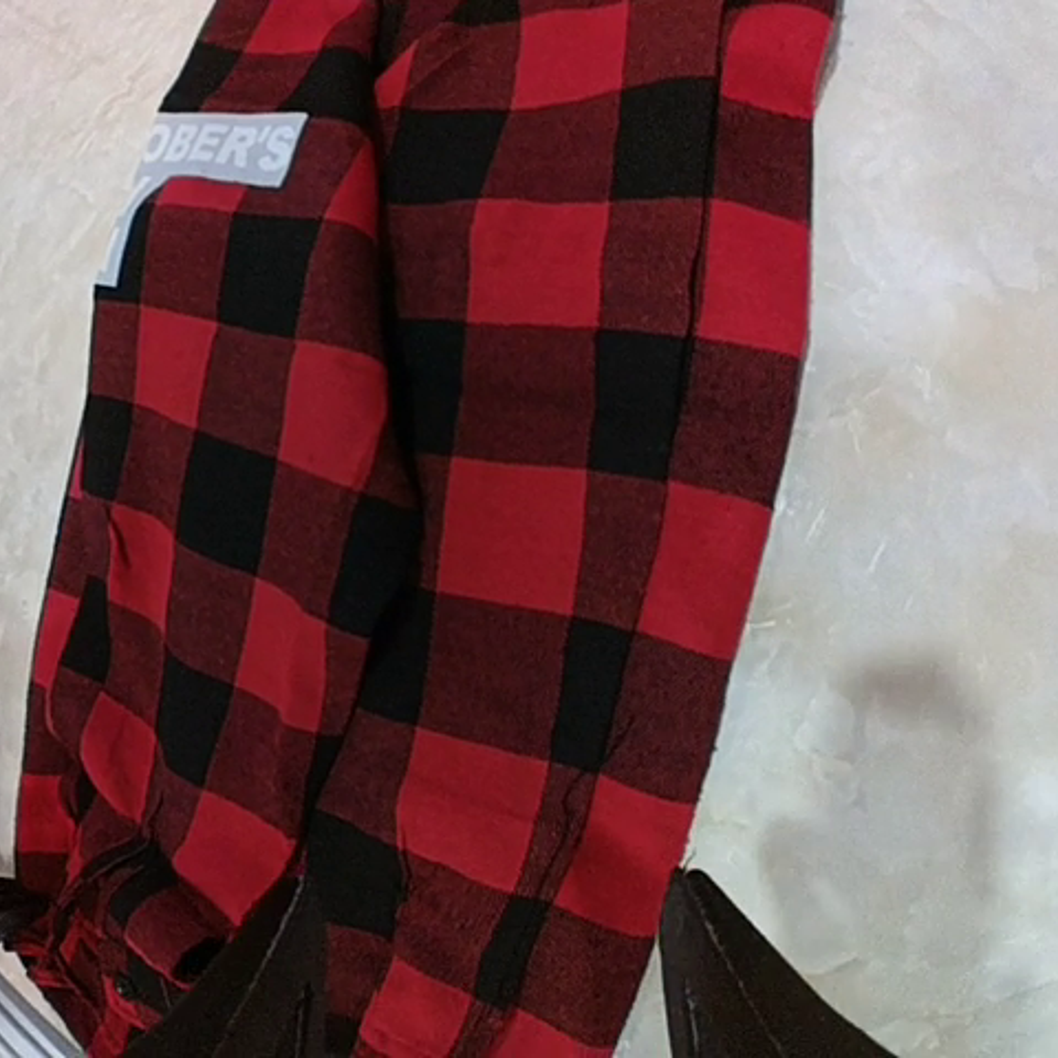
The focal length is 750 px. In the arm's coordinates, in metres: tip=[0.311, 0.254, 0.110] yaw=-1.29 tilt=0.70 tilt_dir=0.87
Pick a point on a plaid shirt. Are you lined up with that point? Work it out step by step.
Plaid shirt: pixel (439, 417)
Spot straight below the gripper: (650, 781)
Offset right in the image ≈ -0.055 m
Offset up in the image ≈ 0.097 m
Image right, in the arm's axes = (cos(yaw), sin(yaw)) = (cos(-1.29), sin(-1.29)) = (0.277, -0.961)
Image up, in the arm's axes = (-sin(yaw), cos(yaw)) = (0.961, 0.277)
Move = offset right × image right + offset up × image up = -0.055 × (0.277, -0.961) + 0.097 × (0.961, 0.277) = (0.078, 0.080) m
Target = tip + move = (0.311, 0.254) + (0.078, 0.080) = (0.389, 0.334) m
Distance to move = √(0.078² + 0.080²) = 0.112 m
Lined up (within 0.02 m)? 0.112 ≥ 0.02, so no
